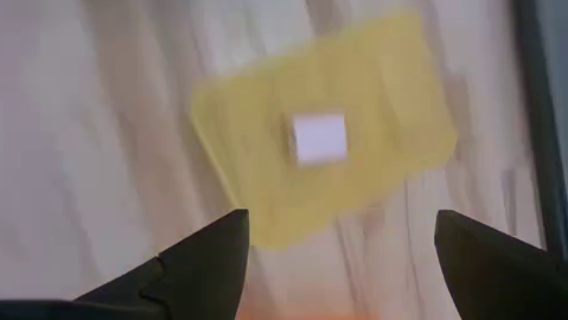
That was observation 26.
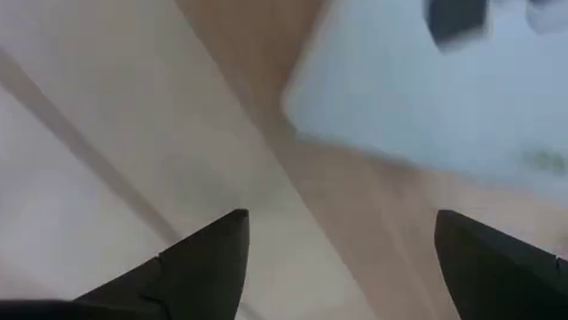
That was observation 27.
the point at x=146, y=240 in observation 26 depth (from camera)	31.1 cm.
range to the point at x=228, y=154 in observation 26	32.3 cm.
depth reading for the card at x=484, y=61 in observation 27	8.1 cm.
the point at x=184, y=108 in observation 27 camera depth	9.1 cm.
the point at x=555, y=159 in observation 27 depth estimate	10.1 cm.
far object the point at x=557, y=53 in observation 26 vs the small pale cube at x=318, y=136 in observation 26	The point at x=557, y=53 in observation 26.
